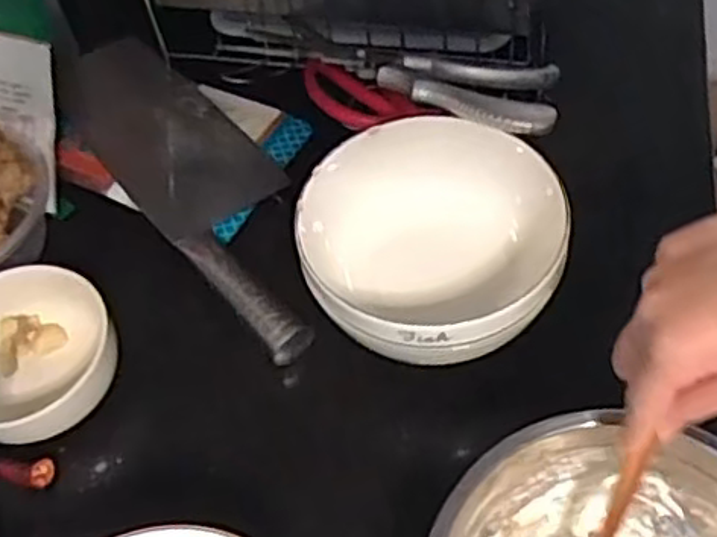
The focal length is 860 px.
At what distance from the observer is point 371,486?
52.3cm

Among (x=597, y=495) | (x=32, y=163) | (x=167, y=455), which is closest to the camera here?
(x=597, y=495)

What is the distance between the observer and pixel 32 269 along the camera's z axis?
1.799 ft

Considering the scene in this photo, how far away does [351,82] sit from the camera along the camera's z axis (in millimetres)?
581

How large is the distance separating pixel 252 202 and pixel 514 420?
0.241 meters

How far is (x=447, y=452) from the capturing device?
533mm

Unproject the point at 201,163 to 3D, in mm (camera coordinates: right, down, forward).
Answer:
(-114, -78, 643)

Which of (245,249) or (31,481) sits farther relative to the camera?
(245,249)

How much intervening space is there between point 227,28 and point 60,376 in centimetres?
28.3

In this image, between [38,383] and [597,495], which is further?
[38,383]

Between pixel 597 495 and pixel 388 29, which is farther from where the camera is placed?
pixel 388 29

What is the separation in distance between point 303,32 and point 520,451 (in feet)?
1.170

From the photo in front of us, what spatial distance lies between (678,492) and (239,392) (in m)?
0.264

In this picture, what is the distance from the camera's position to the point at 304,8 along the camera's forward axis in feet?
2.047

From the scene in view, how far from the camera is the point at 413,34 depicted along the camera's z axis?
642 mm

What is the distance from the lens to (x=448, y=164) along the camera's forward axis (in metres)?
0.541

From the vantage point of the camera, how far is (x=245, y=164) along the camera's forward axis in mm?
645

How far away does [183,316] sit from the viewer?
57.8 centimetres

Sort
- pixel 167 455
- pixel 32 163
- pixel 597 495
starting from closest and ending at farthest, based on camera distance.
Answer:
pixel 597 495 → pixel 167 455 → pixel 32 163

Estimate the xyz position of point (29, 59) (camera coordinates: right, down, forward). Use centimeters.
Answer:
(-21.5, -13.8, 58.3)

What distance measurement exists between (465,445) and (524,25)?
293mm

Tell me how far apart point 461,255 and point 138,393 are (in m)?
0.217

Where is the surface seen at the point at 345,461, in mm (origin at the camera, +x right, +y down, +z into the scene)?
(-6, 116, 529)
